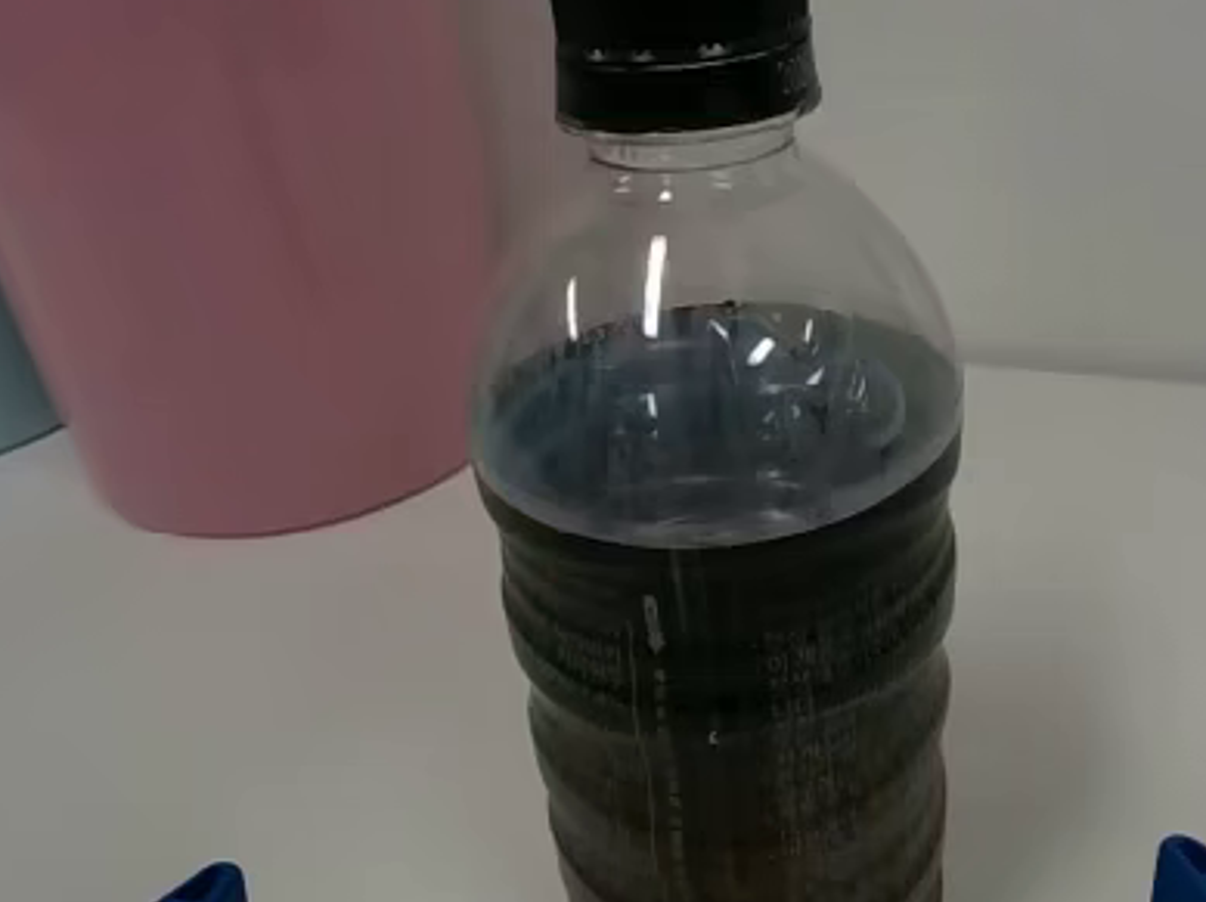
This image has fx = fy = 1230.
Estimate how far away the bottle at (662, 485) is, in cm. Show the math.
Physical size ≈ 6.1 cm
Edge pixels: (482, 485), (947, 485)
Size in the image = 947 - 482 = 465 px
Distance from the camera = focal length · physical size / size in the image = 1230 · 6.1 / 465 = 16.1 cm
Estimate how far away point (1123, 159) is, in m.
0.381
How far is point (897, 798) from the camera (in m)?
0.183
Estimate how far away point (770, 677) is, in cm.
15.8
